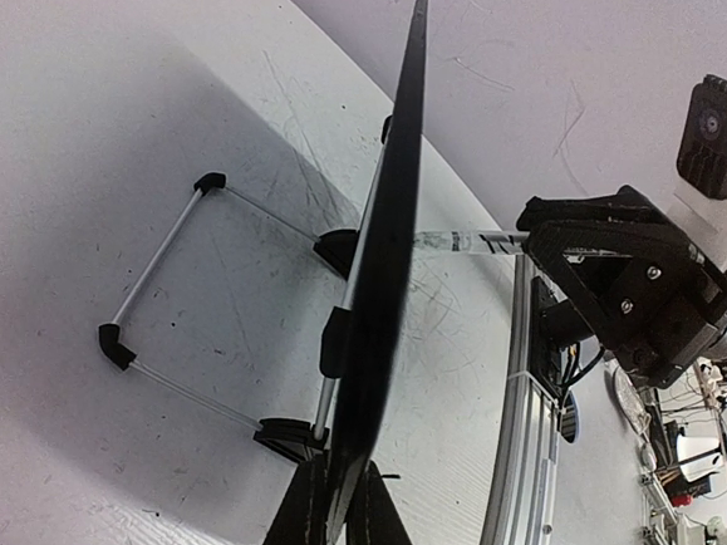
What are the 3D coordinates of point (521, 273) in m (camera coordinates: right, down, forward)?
(0.241, 0.002, 0.623)

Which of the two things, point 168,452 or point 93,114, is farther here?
point 93,114

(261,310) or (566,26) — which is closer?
(261,310)

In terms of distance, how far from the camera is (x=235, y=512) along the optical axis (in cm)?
19.9

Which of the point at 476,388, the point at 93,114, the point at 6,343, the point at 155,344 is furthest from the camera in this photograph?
the point at 476,388

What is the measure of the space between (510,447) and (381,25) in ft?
1.906

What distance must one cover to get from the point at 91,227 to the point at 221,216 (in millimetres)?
95

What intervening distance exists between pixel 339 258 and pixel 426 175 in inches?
10.69

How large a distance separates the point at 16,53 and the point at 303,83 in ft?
1.004

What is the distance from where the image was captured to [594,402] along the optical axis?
61.6cm

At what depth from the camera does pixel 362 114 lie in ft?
1.665

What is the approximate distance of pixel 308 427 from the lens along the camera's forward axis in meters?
0.244

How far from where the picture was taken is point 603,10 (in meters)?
0.443

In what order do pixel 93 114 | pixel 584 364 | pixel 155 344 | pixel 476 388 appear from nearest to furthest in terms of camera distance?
pixel 155 344 < pixel 93 114 < pixel 476 388 < pixel 584 364

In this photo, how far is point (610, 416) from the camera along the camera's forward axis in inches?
25.85

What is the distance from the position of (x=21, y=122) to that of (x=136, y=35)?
0.152 metres

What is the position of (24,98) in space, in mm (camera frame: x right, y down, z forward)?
(-222, -113, 202)

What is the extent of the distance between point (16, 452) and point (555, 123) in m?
0.680

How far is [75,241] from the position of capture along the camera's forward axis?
0.201 meters

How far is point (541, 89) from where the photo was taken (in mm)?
540

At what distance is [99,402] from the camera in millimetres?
177

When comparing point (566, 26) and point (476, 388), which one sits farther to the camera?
point (566, 26)

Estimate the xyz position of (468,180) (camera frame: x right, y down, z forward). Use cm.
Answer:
(16.9, -14.6, 65.9)
